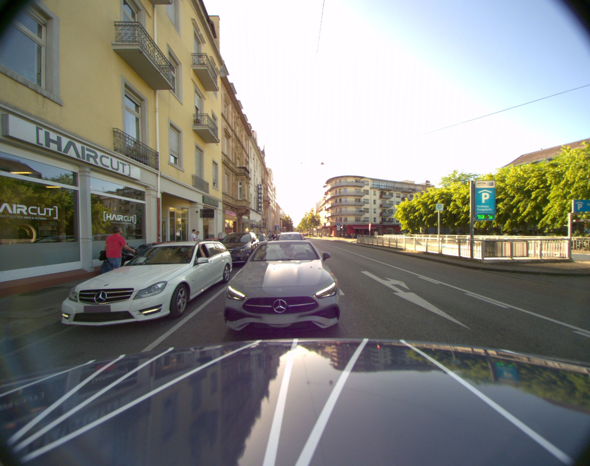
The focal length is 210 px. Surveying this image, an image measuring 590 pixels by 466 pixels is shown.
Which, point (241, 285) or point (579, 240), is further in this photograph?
point (579, 240)

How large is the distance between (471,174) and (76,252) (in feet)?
182

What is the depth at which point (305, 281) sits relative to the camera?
3458mm

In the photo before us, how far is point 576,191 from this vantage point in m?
13.9

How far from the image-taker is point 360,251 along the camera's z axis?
1793cm

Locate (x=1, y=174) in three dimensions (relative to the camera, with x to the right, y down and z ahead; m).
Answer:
(-6.96, -1.44, 4.89)

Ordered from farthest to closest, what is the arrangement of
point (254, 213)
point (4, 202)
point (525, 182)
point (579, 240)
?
point (254, 213), point (525, 182), point (579, 240), point (4, 202)

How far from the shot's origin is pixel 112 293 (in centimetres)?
343

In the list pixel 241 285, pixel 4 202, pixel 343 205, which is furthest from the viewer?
pixel 343 205

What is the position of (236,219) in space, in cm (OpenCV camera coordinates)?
(-673, -182, 2336)

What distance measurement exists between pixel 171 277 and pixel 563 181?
23443 millimetres

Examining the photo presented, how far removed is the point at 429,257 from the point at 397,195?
64.2 metres

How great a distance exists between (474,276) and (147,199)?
1425 cm

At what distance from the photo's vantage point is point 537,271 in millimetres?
8204

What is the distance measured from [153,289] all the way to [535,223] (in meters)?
30.3

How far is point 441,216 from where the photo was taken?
27.3 meters

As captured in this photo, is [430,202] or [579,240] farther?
[430,202]

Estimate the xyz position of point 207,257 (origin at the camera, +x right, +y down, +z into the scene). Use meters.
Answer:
(-2.43, 0.61, 5.69)

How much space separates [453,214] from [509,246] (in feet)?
65.3

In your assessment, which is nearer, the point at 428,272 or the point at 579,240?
the point at 428,272

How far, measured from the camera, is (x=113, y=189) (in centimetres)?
926

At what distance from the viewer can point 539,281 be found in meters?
7.10

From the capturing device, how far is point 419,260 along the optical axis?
41.8ft
